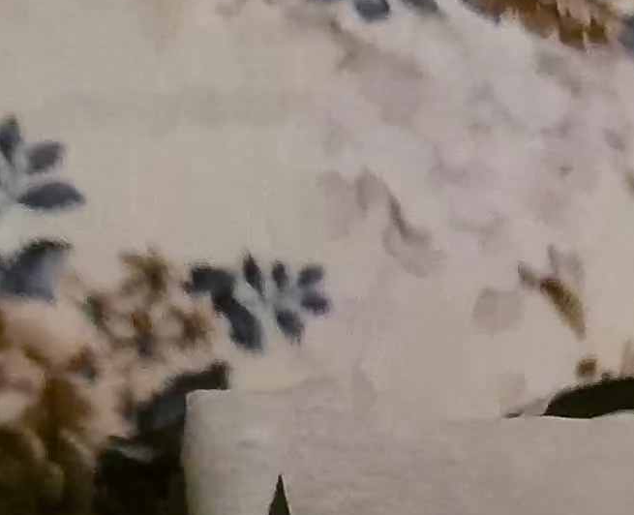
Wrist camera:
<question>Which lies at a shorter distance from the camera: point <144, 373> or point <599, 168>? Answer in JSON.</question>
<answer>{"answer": "point <144, 373>"}</answer>
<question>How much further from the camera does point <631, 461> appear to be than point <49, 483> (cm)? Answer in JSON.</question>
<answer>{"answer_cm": 2.9}</answer>
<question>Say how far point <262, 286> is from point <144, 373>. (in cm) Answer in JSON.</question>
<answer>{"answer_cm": 4.3}</answer>
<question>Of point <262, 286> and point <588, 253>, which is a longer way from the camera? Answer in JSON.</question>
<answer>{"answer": "point <588, 253>"}</answer>
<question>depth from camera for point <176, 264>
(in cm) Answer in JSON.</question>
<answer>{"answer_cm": 16.8}</answer>
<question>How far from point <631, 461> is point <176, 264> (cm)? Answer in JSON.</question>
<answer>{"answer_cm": 15.2}</answer>
